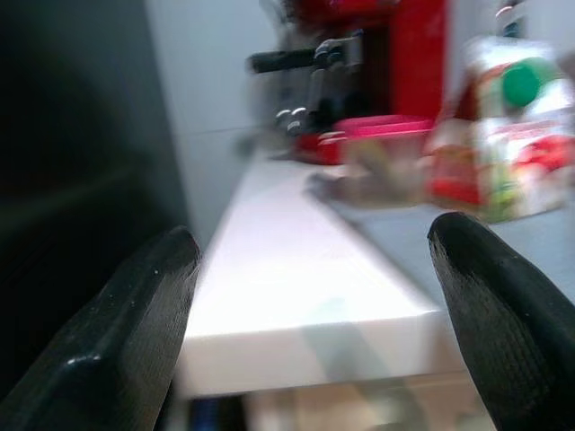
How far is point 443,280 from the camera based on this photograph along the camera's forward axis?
94mm

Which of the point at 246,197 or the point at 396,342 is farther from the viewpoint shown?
the point at 246,197

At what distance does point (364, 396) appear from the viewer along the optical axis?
0.627 feet

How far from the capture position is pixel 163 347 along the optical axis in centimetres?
7.5

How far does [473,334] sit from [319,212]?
9.19 inches

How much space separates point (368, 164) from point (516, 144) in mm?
102

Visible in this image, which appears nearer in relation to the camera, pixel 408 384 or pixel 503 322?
pixel 503 322

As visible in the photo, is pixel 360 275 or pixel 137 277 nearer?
pixel 137 277

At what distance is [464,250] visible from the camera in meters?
0.081

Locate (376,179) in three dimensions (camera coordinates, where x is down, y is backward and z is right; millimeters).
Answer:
(-32, -300, 71)

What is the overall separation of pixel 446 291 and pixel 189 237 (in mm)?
68

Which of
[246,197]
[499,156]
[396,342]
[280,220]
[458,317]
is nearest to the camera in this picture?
[458,317]

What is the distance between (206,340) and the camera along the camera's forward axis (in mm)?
171

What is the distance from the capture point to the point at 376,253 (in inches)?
8.84

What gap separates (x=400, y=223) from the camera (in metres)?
0.262

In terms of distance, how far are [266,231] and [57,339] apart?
0.224 m

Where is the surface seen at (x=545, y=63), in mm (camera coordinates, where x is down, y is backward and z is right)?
(-106, -248, 175)

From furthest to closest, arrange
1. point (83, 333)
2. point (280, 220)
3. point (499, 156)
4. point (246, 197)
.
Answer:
point (246, 197) > point (280, 220) > point (499, 156) > point (83, 333)

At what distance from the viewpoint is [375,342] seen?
6.85 inches

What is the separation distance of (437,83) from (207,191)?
1.781ft

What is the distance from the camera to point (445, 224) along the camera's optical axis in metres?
0.093

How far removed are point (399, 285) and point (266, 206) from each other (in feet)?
0.603

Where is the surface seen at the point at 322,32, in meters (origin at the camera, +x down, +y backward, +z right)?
(-0.258, -0.507, 0.046)
